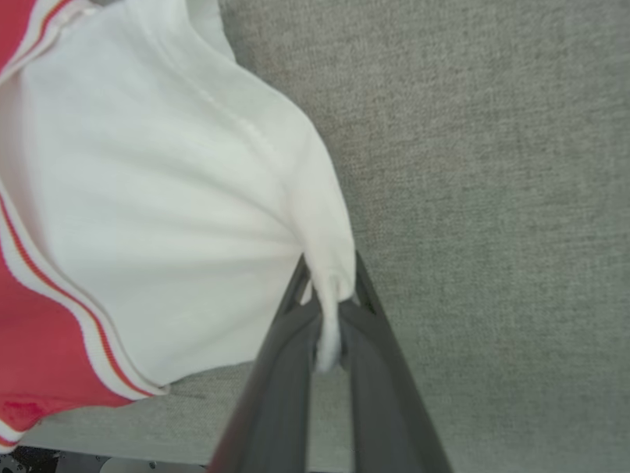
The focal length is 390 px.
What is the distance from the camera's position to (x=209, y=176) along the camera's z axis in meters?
0.114

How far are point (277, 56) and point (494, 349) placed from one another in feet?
0.377

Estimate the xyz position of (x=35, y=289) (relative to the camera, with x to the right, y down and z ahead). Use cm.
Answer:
(-10.4, 2.0, 14.1)

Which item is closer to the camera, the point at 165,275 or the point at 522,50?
the point at 522,50

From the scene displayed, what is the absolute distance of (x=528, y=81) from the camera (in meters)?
0.102

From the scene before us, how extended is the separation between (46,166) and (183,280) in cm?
6.1

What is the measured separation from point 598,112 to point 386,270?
2.90 inches

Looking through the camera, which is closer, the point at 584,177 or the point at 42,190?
the point at 584,177

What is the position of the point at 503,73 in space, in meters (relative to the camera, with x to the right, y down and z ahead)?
(0.053, -0.045, 0.103)

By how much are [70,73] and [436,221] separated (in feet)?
0.399

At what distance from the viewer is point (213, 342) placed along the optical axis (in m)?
0.135

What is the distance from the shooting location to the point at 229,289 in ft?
0.410

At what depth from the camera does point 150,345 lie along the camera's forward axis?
0.458 ft

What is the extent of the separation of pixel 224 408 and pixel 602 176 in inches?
6.33

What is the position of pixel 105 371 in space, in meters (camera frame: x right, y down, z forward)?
(-0.080, 0.052, 0.147)

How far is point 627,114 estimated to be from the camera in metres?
0.099

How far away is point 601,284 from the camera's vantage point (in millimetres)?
114

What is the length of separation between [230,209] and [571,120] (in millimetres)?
100

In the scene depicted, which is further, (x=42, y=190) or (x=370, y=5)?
(x=42, y=190)

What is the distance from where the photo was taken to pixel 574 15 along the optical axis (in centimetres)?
9.7

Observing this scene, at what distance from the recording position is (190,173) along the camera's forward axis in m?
0.116
